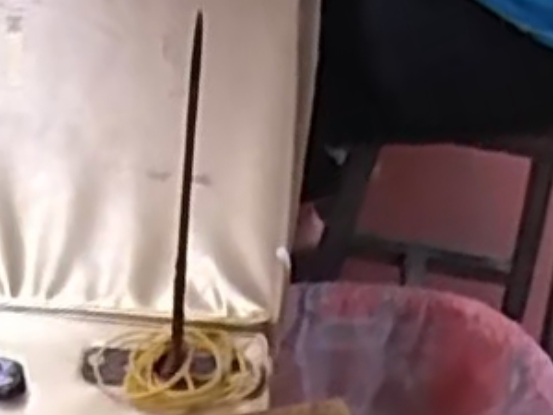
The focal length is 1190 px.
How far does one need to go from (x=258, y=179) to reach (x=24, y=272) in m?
0.139

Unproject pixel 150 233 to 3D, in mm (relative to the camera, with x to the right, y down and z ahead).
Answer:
(-64, 13, 599)

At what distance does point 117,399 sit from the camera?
516mm

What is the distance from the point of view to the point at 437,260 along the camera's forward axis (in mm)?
1571

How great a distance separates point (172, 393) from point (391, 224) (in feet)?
3.345

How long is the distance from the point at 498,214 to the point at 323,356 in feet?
1.678

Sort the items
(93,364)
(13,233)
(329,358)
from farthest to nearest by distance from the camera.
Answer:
(329,358) → (13,233) → (93,364)

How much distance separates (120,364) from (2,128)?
193 mm

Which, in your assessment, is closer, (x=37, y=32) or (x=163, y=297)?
(x=163, y=297)

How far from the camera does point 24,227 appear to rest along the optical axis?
59.8 cm

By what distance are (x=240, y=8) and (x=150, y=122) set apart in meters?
0.173

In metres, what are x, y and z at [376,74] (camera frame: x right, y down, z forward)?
(0.095, -0.126, 1.125)

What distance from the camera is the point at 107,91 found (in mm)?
702

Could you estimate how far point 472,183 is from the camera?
1504 mm

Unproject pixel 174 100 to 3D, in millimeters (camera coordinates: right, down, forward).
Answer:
(-61, -64, 706)

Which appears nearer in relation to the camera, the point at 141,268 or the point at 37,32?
the point at 141,268

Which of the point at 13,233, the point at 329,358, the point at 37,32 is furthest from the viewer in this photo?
the point at 329,358

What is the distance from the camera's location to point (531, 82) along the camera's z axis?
1.152m

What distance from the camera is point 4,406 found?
1.661 feet

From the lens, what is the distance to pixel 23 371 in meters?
0.515

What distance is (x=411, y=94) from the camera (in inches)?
44.65

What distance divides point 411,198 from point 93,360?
998mm

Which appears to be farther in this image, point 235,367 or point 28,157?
point 28,157
